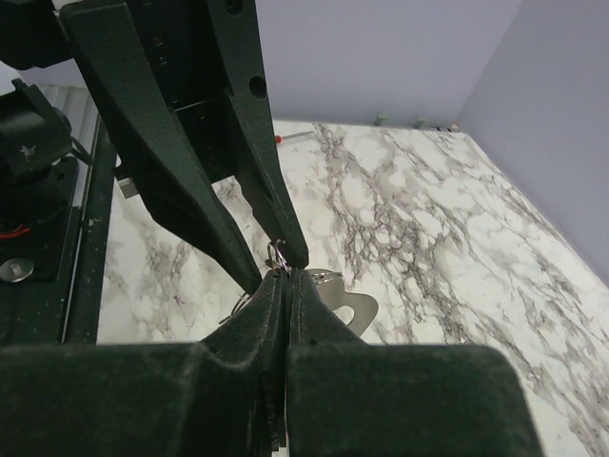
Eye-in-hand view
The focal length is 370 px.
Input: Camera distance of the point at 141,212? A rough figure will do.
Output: 47 cm
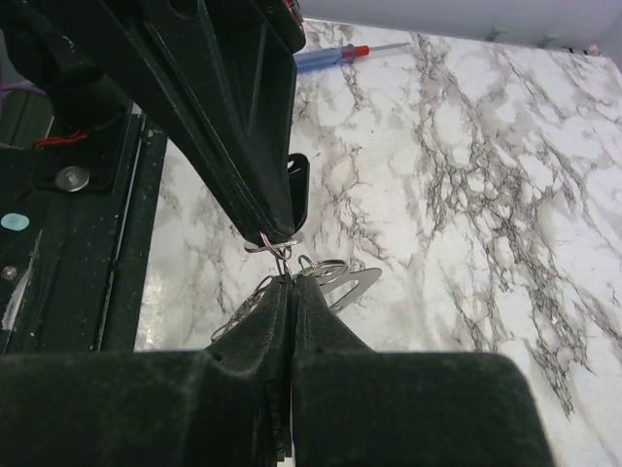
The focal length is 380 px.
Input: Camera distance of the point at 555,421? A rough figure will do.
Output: 33 cm
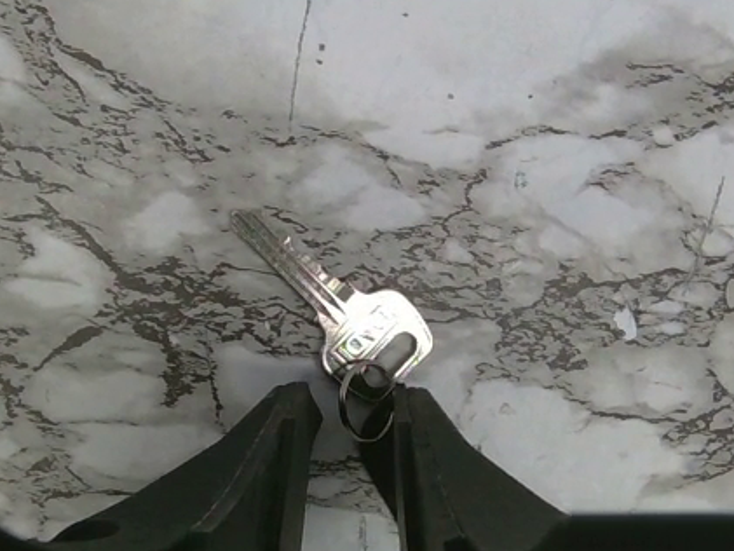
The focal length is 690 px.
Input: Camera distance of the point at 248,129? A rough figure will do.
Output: 15 cm
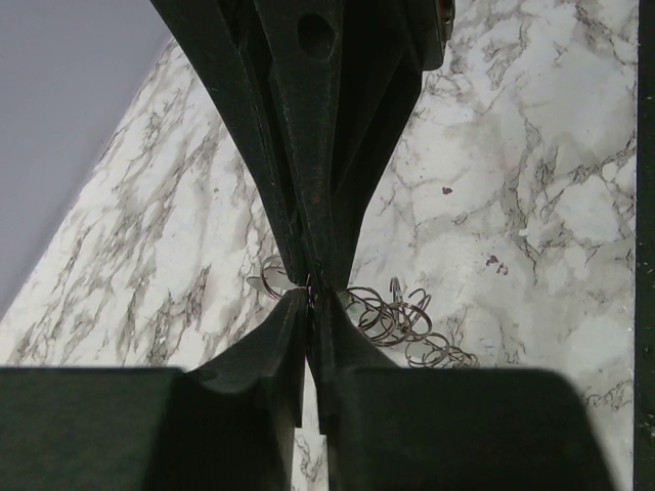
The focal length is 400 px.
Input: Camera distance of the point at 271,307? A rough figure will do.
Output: 38 cm
